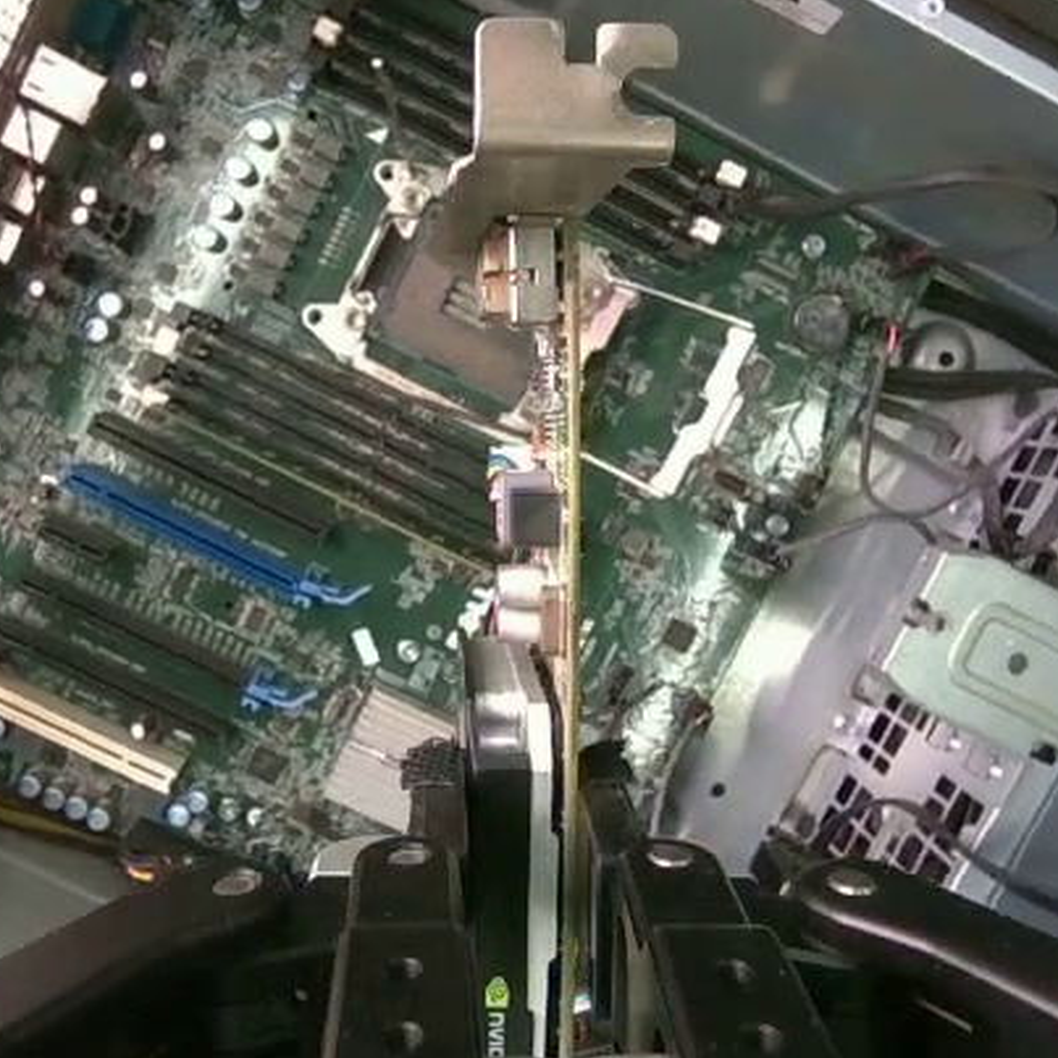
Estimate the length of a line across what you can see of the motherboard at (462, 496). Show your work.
Actual size ≈ 29.2 cm
Edges: (0, 288), (747, 624)
Size in pixels = √((747 − 0)² + (624 − 288)²) = 819 px
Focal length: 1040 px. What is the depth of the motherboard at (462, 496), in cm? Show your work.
Distance from the camera = focal length × actual size ÷ size in pixels = 1040 × 29.2 ÷ 819 = 37.1 cm
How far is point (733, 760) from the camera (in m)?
0.396
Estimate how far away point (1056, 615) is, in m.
0.300
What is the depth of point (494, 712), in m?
0.145
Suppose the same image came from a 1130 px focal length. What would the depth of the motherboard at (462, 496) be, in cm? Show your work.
Distance from the camera = focal length × actual size ÷ size in pixels = 1130 × 29.2 ÷ 819 = 40.3 cm
